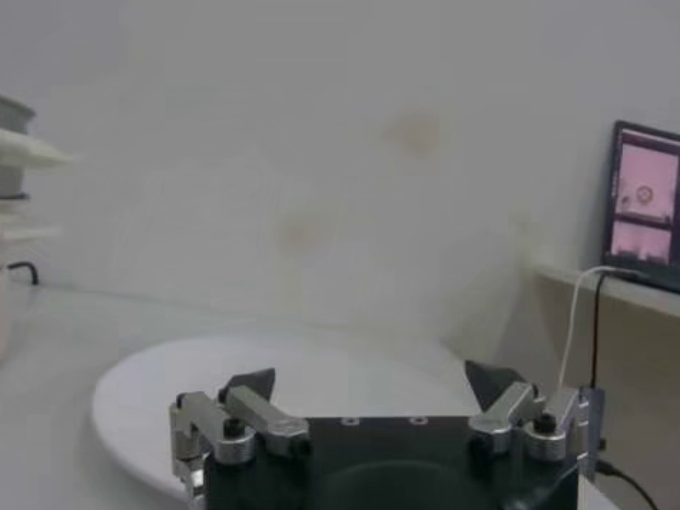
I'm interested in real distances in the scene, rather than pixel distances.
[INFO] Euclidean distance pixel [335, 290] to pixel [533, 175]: 37.9 cm
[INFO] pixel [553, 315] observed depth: 80.4 cm
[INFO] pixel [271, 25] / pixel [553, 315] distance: 65.1 cm
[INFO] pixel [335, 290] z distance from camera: 74.5 cm
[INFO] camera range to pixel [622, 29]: 77.8 cm
